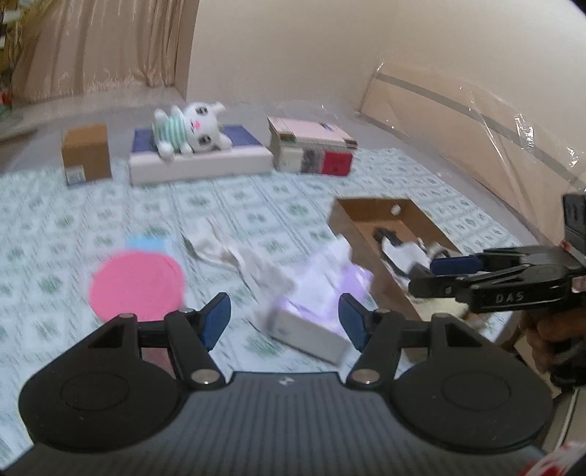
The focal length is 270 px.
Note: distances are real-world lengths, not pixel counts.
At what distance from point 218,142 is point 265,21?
105.7 centimetres

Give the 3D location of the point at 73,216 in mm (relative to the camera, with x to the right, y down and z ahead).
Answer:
(-427, -30, 428)

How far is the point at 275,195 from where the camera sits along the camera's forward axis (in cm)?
62.0

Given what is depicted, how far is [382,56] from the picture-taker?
1549 millimetres

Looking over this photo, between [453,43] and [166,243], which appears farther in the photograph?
[453,43]

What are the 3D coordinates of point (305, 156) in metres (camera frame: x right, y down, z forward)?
(0.054, -0.204, 0.726)

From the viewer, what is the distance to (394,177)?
88.0cm

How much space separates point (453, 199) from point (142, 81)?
6.873 ft

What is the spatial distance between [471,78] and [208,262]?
62.43 inches

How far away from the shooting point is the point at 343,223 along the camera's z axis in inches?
19.66

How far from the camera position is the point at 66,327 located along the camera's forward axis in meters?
0.260

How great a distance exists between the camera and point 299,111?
4.493 ft

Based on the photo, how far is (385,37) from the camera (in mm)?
1466

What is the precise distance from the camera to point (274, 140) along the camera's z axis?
73.2 centimetres

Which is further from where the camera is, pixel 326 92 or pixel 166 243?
pixel 326 92

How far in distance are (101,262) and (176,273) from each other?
23.9 cm

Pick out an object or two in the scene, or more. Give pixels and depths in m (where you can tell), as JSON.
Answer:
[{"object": "cardboard box", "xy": [367, 235]}, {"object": "tissue box", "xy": [315, 304], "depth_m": 0.305}]

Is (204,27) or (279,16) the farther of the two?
(279,16)
